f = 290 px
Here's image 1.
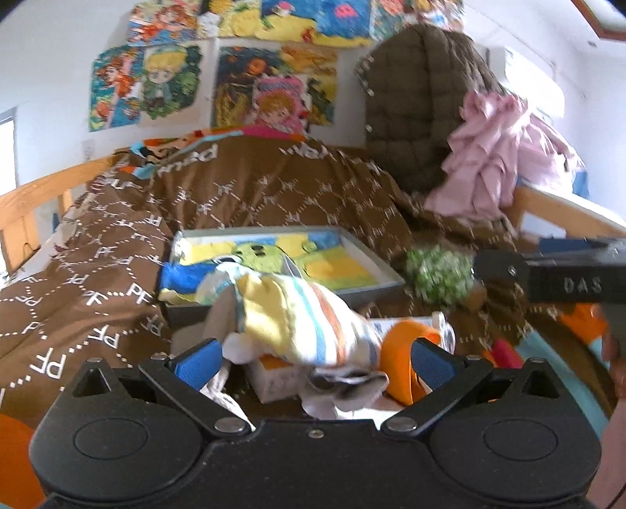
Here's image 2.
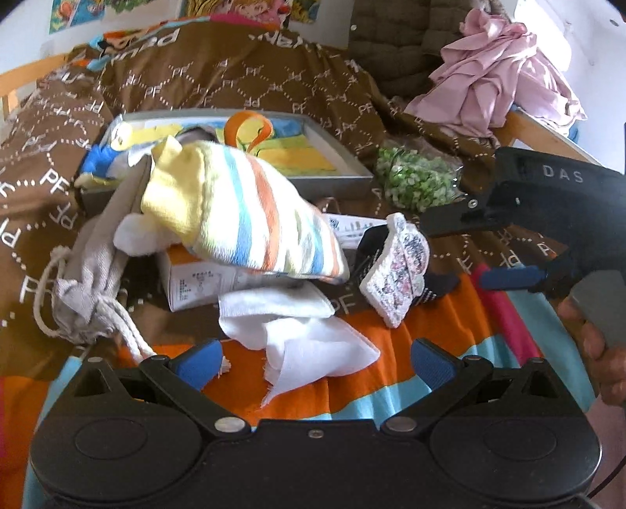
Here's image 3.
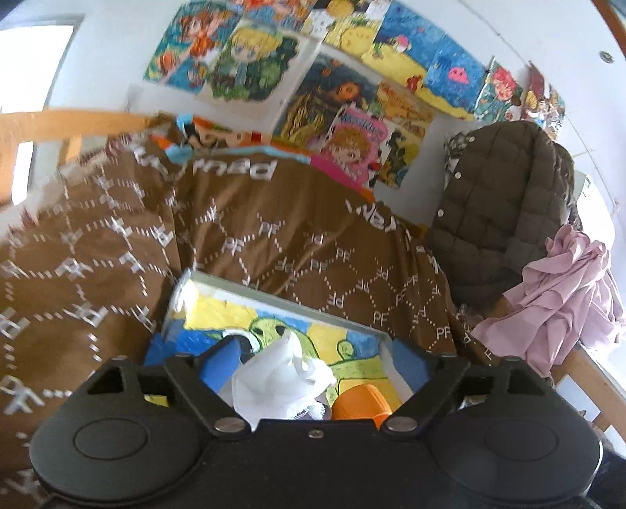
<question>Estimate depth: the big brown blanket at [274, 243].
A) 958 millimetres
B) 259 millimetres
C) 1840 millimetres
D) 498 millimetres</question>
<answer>D)</answer>
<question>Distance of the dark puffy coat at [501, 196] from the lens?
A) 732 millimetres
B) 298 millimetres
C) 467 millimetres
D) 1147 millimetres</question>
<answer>A)</answer>
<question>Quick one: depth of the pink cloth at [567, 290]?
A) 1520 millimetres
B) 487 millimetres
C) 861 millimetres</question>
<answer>B)</answer>
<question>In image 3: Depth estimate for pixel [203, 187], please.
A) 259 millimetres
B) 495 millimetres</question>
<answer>B)</answer>
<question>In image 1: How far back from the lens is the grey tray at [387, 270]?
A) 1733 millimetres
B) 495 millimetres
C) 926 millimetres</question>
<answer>B)</answer>
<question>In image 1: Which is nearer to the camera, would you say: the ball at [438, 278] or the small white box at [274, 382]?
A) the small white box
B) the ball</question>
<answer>A)</answer>
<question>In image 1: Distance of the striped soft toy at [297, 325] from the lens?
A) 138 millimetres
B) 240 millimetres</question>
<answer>B)</answer>
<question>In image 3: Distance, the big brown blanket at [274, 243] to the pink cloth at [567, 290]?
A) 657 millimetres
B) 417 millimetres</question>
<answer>A)</answer>
